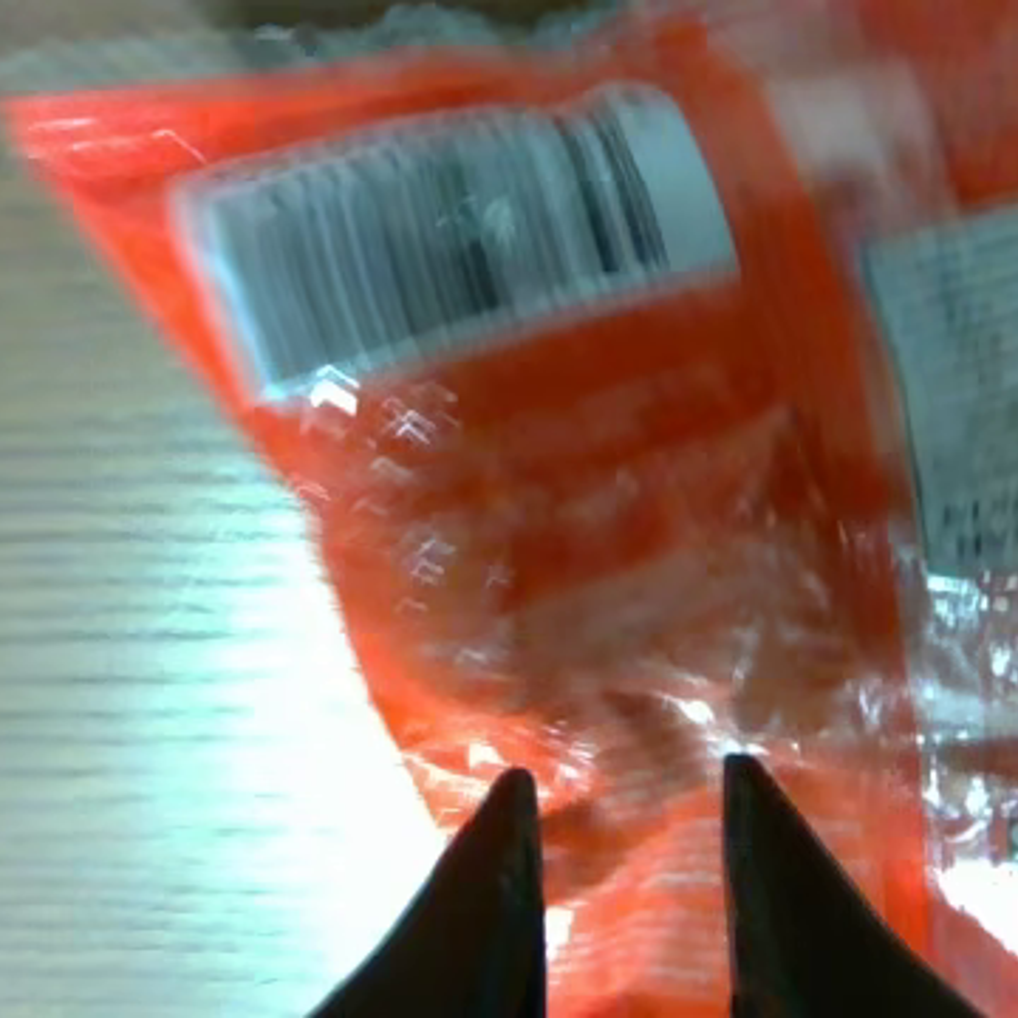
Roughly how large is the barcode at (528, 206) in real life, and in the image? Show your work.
Actual size ~ 4.4 cm
Edge pixels: (214, 294), (702, 159)
Apparent size = sqrt((702 - 214)**2 + (294 - 159)**2) = 506 px
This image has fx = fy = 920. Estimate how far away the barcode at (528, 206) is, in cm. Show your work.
Distance from the camera = focal length * actual size / apparent size = 920 * 4.4 / 506 = 8.0 cm
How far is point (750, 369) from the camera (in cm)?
8.0
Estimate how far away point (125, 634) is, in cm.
12.5
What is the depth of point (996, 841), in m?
0.10
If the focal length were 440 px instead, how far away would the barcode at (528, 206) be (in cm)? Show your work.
Distance from the camera = focal length * actual size / apparent size = 440 * 4.4 / 506 = 3.8 cm
